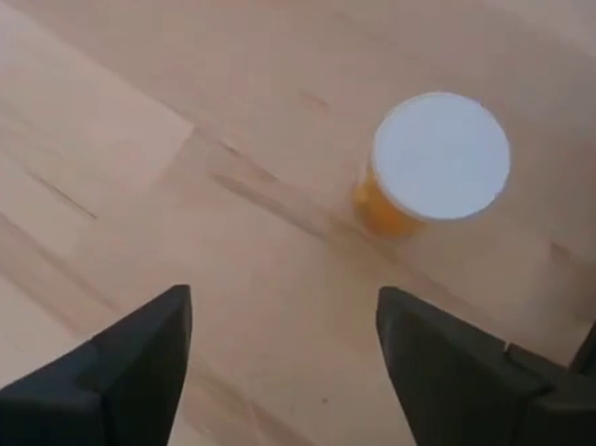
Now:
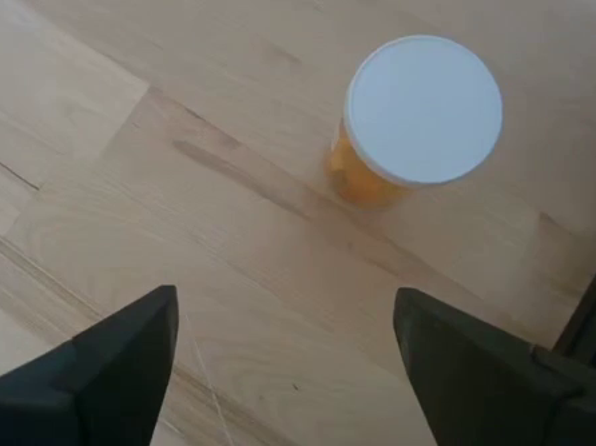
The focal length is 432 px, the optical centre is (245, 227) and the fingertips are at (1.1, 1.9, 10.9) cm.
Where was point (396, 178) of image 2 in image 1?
[414, 213]
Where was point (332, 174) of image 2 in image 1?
[358, 206]
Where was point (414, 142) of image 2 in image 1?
[432, 183]
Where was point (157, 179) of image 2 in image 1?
[199, 209]
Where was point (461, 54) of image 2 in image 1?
[474, 110]
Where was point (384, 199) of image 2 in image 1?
[404, 231]
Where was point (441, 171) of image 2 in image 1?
[456, 207]
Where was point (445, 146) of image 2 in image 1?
[459, 187]
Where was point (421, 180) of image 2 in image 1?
[436, 216]
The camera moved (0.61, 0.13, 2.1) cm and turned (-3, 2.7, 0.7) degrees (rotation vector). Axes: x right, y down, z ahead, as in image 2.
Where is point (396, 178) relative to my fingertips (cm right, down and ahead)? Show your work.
In image 1: (414, 213)
Lens distortion: small
Corrected for the turn = (414, 213) rotated by (3, -2.7, -0.7) degrees = (391, 189)
Shift in y = 189 - 178 = 11 px
Pixels from centre = 189 - 227 = -38 px
Depth = (focal length * move down - pixels from centre * move ahead) / shift = (432 * 0.13 - (-38) * 2.1) / 11 = (56.16 - (-79.8)) / 11 = 135.96 / 11 = 12.4 cm
Right of the camera = (x - centre x) * depth / focal length = (396 - 245) * 12.4 / 432 = 4.3 cm
Down from the camera = (y - centre y) * depth / focal length = (178 - 227) * 12.4 / 432 = -1.4 cm
From the fingertips = (right, down, depth) - fingertips = (4.3, -1.4, 12.4) - (1.1, 1.9, 10.9) = (3.2, -3.3, 1.5) cm
Is that point where the fingertips would close? no
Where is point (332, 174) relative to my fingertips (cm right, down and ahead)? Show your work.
In image 1: (358, 206)
Lens distortion: small
Corrected for the turn = (358, 206) rotated by (3, -2.7, -0.7) degrees = (336, 182)
Shift in y = 182 - 174 = 8 px, too small to triangulate
Depth by eye: about 17.3 cm
Right of the camera = (x - centre x) * depth / focal length = (332 - 245) * 17.3 / 432 = 3.5 cm
Down from the camera = (y - centre y) * depth / focal length = (174 - 227) * 17.3 / 432 = -2.1 cm
From the fingertips = (right, down, depth) - fingertips = (3.5, -2.1, 17.3) - (1.1, 1.9, 10.9) = (2.4, -4.0, 6.4) cm
Is that point where the fingertips would close? no
